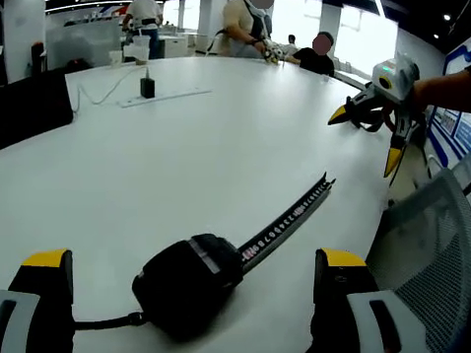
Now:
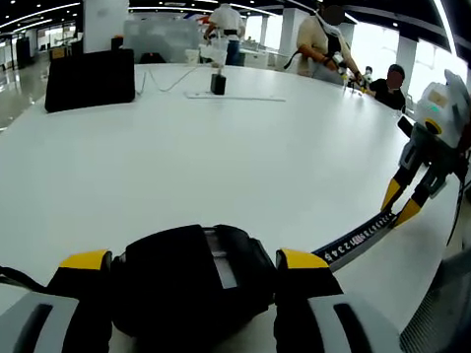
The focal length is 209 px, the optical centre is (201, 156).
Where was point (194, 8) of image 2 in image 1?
[110, 0]
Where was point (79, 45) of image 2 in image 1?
[0, 60]
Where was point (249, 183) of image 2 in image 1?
[199, 183]
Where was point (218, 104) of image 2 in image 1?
[151, 107]
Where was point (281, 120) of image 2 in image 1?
[212, 113]
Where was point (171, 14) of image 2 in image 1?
[88, 10]
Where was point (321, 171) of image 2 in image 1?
[257, 156]
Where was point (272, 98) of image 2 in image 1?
[200, 89]
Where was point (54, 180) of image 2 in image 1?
[32, 224]
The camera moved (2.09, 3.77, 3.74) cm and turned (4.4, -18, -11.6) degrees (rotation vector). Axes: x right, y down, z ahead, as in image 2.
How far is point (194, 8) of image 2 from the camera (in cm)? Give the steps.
In image 1: (110, 0)
Lens distortion: too large to triangulate
Depth by eye: about 496.4 cm
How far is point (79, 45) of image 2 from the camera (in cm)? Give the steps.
In image 1: (0, 60)
Lens distortion: too large to triangulate
Depth by eye: about 399.2 cm
